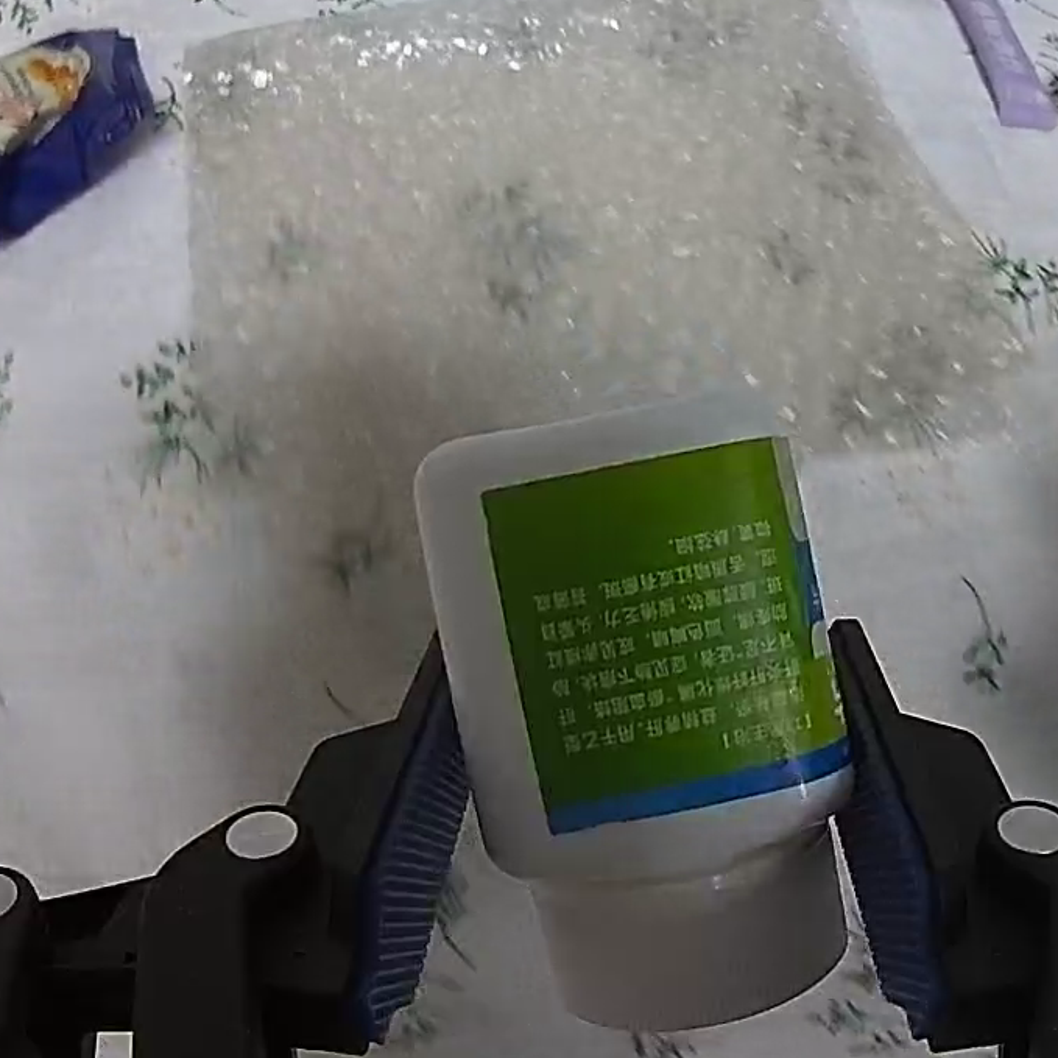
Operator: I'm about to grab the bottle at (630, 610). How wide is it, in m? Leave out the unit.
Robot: 0.037
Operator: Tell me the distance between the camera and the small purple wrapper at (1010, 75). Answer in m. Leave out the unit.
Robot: 0.321
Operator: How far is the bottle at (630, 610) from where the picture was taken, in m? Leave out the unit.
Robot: 0.090
